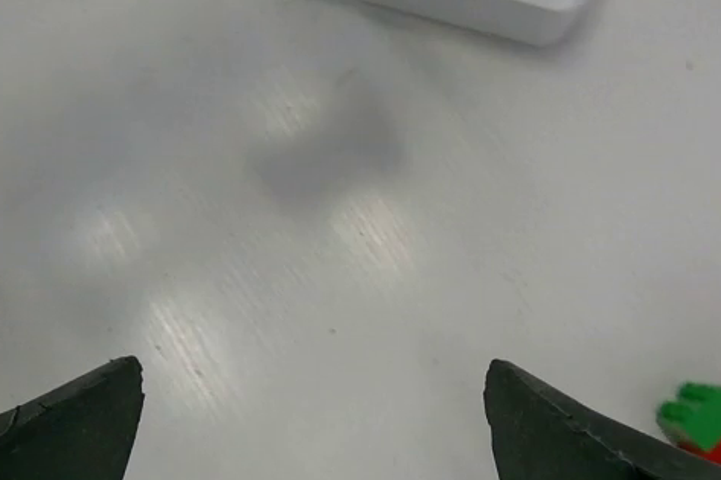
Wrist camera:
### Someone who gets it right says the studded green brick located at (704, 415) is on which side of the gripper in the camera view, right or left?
right

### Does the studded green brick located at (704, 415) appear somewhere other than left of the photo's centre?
yes

